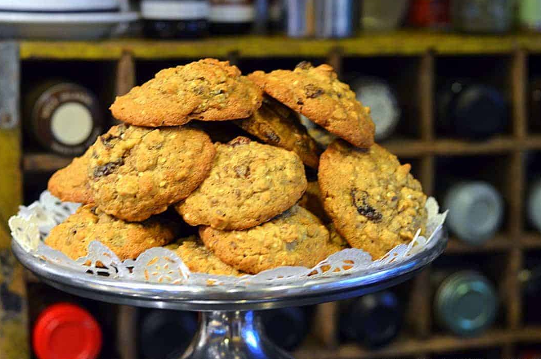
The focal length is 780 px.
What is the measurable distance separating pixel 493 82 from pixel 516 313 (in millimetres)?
424

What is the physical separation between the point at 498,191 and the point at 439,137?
150 millimetres

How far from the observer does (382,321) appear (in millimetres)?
1332

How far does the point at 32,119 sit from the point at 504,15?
84 centimetres

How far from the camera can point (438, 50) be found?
4.34ft

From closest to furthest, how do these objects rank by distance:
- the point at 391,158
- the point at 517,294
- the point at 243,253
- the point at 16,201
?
the point at 243,253
the point at 391,158
the point at 16,201
the point at 517,294

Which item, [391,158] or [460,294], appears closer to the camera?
[391,158]

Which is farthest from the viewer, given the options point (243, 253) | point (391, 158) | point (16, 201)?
point (16, 201)

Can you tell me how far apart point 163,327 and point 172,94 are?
2.20 feet

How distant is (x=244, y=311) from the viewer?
699mm

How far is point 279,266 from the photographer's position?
0.62 m

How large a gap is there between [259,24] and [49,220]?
769 mm

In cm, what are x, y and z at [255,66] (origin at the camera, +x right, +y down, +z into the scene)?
(-3, -20, 138)

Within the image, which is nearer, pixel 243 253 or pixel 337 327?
pixel 243 253

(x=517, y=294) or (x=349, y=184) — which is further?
(x=517, y=294)

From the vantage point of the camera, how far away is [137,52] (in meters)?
1.20

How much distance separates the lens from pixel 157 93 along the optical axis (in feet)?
2.16

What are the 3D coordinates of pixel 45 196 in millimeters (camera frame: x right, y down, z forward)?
(-240, 18, 836)

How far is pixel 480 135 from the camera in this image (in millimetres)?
1348

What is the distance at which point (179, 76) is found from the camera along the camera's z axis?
2.21ft

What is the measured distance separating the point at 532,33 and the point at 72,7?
840 millimetres

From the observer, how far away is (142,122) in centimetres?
65

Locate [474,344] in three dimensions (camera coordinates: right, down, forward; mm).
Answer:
(367, 298, 1403)
